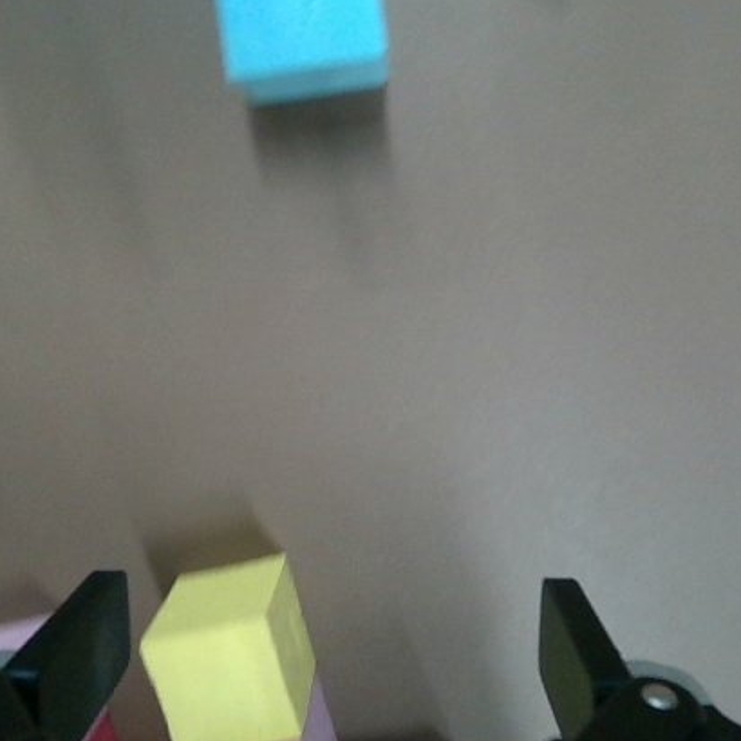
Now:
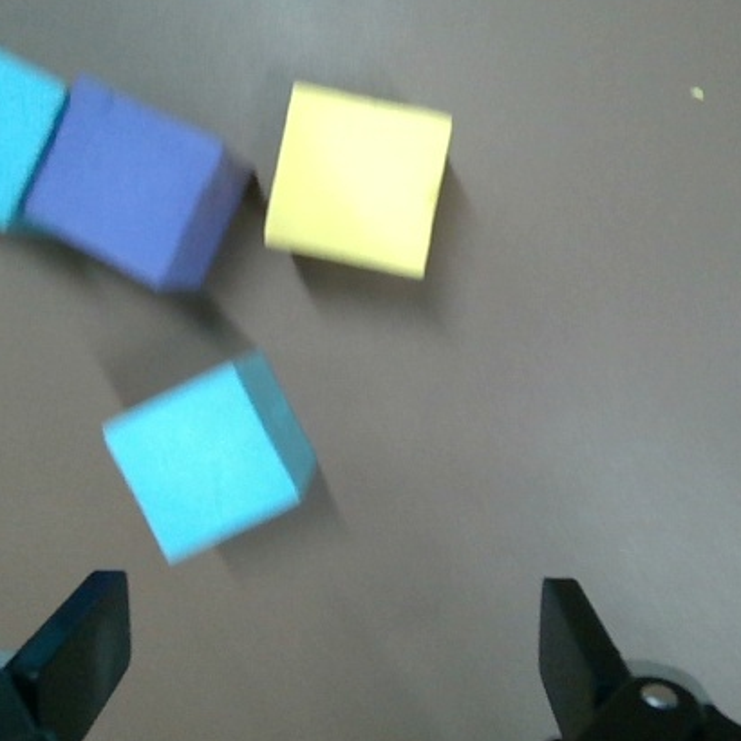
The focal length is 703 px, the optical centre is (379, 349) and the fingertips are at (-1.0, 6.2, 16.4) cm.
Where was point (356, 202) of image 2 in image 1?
out of view
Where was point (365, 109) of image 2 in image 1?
out of view
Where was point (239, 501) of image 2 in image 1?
[325, 41]
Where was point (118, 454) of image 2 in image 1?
out of view
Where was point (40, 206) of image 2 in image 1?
out of view
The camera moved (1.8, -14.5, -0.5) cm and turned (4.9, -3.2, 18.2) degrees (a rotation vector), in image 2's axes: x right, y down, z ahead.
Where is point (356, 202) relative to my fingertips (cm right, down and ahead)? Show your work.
Match in image 1: out of view, so can't triangulate
Estimated depth ≈ 26.3 cm
Right of the camera = (x - centre x) * depth / focal length = (356 - 379) * 26.3 / 703 = -0.9 cm
Down from the camera = (y - centre y) * depth / focal length = (202 - 349) * 26.3 / 703 = -5.5 cm
Offset = (right, down, depth) - fingertips = (-0.9, -5.5, 26.3) - (-1.0, 6.2, 16.4) = (0.1, -11.7, 9.9) cm
Between the fingers? no
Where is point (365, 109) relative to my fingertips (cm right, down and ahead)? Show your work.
Match in image 1: out of view, so can't triangulate
Estimated depth ≈ 26.0 cm
Right of the camera = (x - centre x) * depth / focal length = (365 - 379) * 26.0 / 703 = -0.5 cm
Down from the camera = (y - centre y) * depth / focal length = (109 - 349) * 26.0 / 703 = -8.9 cm
Offset = (right, down, depth) - fingertips = (-0.5, -8.9, 26.0) - (-1.0, 6.2, 16.4) = (0.5, -15.1, 9.6) cm
Between the fingers? no
